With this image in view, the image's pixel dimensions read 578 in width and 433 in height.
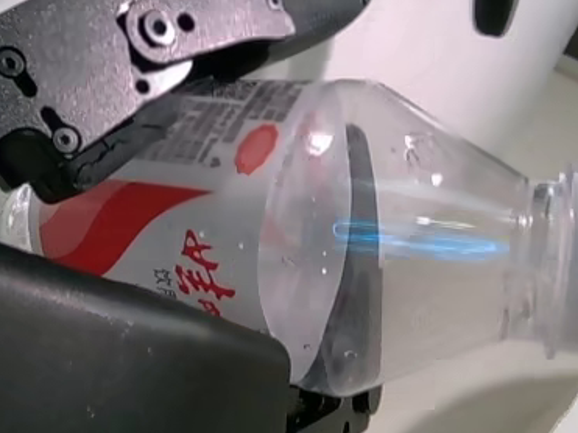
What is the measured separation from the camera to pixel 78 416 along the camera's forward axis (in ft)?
0.20

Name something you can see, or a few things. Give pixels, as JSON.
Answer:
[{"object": "red label", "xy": [145, 232]}]

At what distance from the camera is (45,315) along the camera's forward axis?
0.06m

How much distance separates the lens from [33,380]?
57mm

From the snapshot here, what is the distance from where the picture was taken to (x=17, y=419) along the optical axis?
0.185 feet

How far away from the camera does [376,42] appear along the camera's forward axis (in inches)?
15.08
